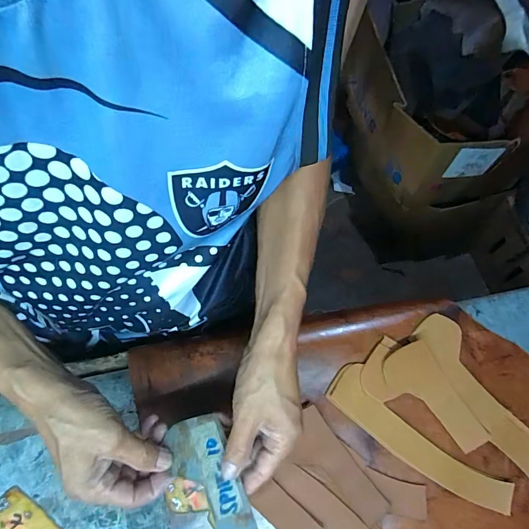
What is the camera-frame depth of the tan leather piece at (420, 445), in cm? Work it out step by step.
Edges: (335, 377), (510, 515)
Real size across the view ≈ 24.6 cm
Apparent size = √((510 - 335)² + (515 - 377)²) = 223 px
Focal length ≈ 380 px
Depth = focal length × real size / apparent size = 380 × 24.6 / 223 = 41.9 cm
